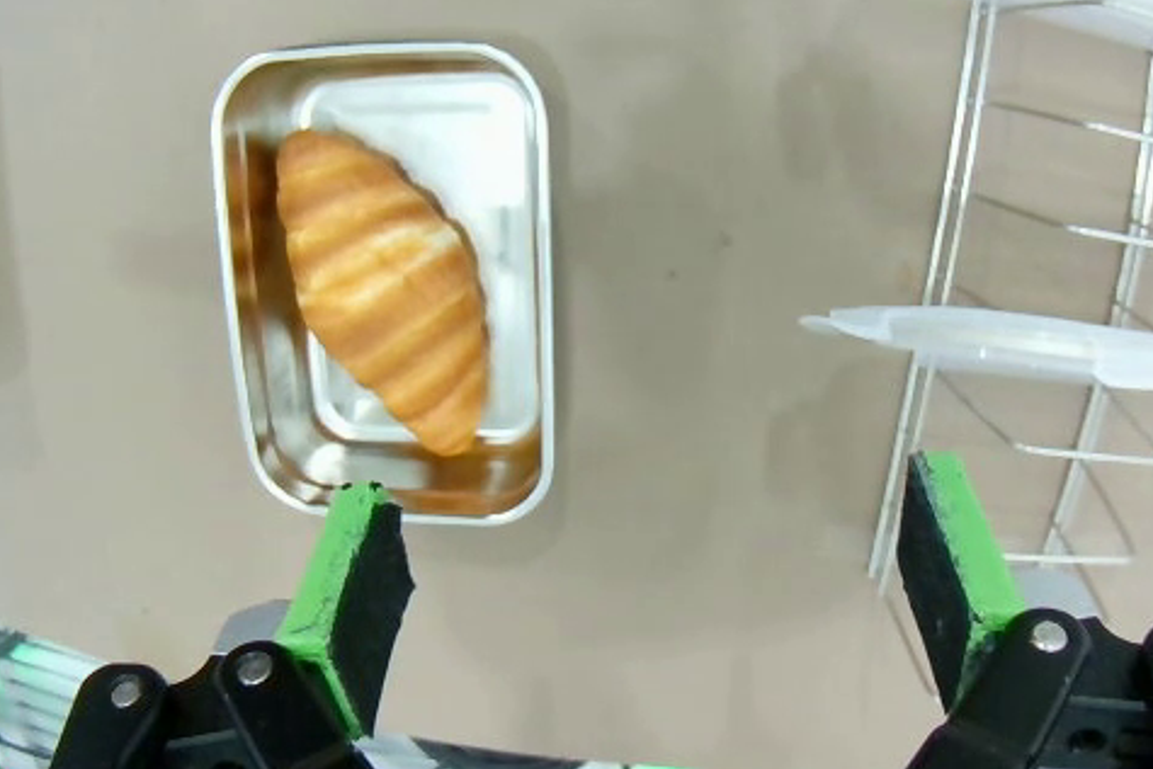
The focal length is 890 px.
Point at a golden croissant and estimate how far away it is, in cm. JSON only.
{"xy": [384, 272], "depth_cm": 32.6}
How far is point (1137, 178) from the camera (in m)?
0.347
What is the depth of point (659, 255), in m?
0.366
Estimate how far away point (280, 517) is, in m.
0.406
